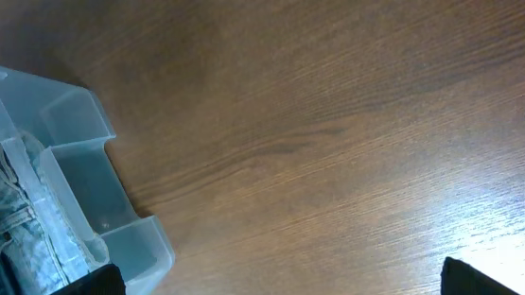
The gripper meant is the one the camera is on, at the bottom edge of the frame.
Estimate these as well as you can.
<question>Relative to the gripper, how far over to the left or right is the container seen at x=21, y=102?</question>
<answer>24.6 centimetres to the left.</answer>
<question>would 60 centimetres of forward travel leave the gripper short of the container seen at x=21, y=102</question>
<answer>No.</answer>
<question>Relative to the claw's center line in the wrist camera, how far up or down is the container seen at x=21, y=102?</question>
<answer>0.6 centimetres up.</answer>
